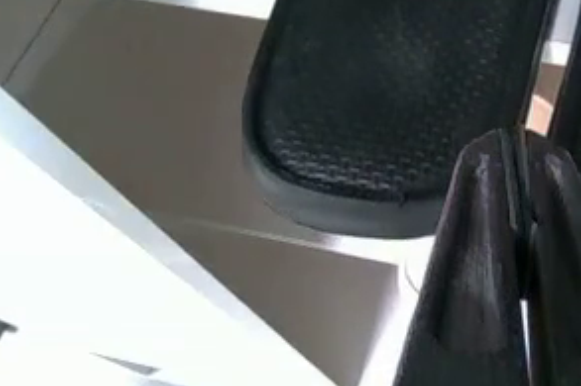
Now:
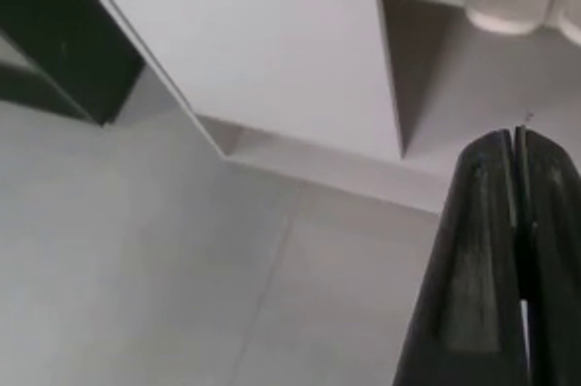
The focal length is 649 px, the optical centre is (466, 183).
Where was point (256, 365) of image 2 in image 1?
out of view
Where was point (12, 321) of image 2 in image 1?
out of view
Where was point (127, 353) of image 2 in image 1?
out of view
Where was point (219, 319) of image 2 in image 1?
out of view
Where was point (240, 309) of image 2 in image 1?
out of view
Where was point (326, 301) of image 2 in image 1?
out of view
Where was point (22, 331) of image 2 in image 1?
out of view
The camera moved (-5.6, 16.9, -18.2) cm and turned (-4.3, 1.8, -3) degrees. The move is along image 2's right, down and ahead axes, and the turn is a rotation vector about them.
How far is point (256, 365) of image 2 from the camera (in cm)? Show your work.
In image 1: out of view, so can't triangulate
Depth: about 86.7 cm
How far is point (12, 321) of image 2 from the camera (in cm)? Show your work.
In image 1: out of view, so can't triangulate
Depth: about 89.3 cm
